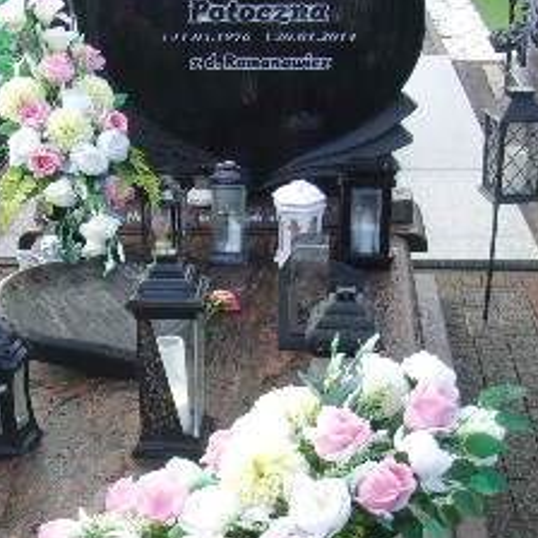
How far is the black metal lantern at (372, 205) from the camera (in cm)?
293.4
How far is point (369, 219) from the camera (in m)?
2.864
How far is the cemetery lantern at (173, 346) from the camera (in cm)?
230.4
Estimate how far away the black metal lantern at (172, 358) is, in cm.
230.4
